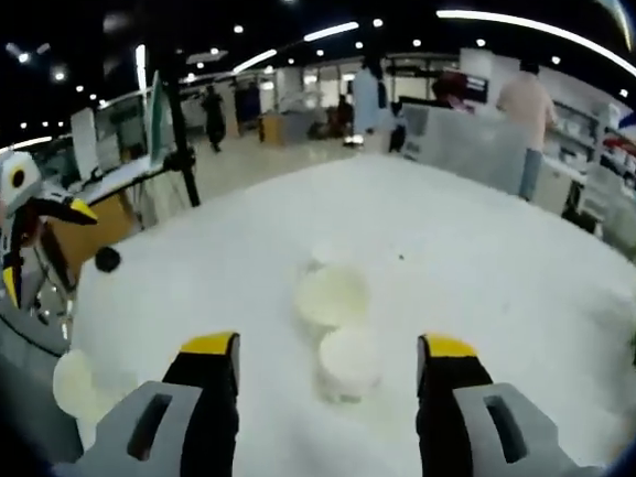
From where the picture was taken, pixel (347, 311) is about 19.4 centimetres away.
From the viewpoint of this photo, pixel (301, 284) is 22.6 centimetres away.
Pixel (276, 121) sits 431.3 centimetres from the camera.
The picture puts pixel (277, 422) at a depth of 17.1 centimetres.
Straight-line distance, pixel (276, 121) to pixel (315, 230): 460.5 centimetres.
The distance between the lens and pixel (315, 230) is 45.9 centimetres.
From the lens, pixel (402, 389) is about 19.3 centimetres away.
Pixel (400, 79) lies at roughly 400.5 centimetres from the camera.
